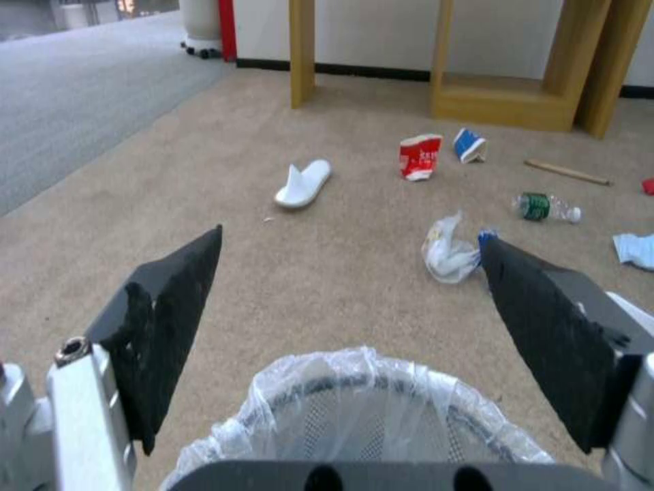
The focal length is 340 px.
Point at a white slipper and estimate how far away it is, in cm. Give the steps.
Position in the image: (303, 186)
Edges: (288, 175), (318, 190)
Span in pixels = √((318 - 288)² + (190 - 175)²) = 34 px
Actual span ≈ 9.4 cm
Depth = focal length × actual span / span in pixels = 340 × 9.4 / 34 = 94.0 cm
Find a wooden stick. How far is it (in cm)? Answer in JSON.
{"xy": [543, 166], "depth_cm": 115.4}
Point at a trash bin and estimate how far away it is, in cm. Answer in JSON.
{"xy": [348, 404], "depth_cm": 23.3}
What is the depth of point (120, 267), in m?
0.759
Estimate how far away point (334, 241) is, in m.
0.837
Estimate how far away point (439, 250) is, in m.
0.730
